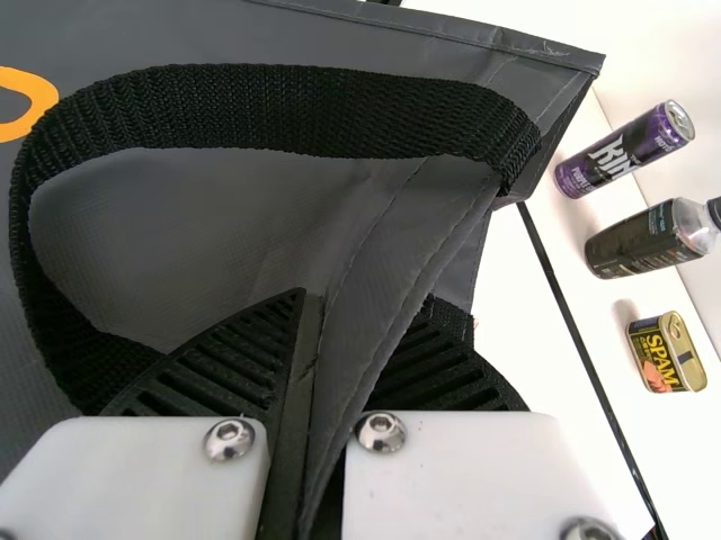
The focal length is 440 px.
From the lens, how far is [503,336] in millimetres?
474

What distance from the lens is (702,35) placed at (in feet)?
2.018

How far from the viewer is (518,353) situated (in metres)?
0.479

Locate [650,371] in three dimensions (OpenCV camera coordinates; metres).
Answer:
(0.370, 0.139, 0.555)

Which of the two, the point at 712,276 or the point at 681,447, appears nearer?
the point at 681,447

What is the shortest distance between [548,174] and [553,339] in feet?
0.770

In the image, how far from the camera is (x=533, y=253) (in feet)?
1.779

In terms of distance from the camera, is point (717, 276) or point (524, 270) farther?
point (717, 276)

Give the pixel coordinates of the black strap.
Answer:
(283, 105)

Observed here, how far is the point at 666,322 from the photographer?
548 mm

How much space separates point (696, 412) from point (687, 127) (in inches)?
15.35

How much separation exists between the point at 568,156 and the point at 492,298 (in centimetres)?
30.0

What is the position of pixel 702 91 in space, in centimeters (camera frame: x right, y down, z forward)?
(49.1, -24.7, 62.5)

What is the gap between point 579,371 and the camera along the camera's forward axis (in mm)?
516

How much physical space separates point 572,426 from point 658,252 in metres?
0.228

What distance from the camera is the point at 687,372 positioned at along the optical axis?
0.533 metres

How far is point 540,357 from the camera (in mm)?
492
